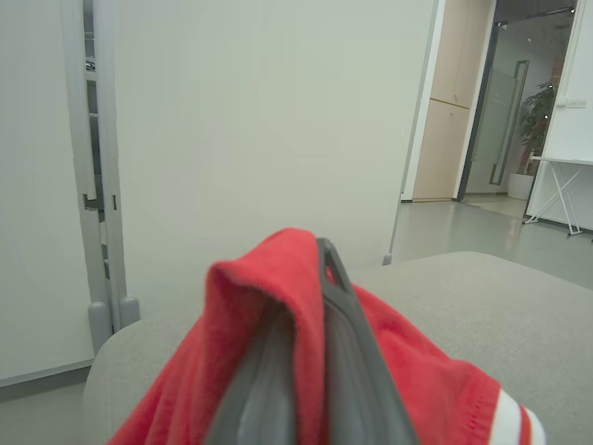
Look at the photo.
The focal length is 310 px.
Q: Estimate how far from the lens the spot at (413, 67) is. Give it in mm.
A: 1038mm
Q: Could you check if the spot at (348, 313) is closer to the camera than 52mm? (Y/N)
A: N
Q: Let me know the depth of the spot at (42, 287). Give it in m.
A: 0.668m
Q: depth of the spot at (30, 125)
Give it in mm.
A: 586mm
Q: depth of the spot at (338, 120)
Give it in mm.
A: 941mm
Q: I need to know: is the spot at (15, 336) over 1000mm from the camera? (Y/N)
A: N
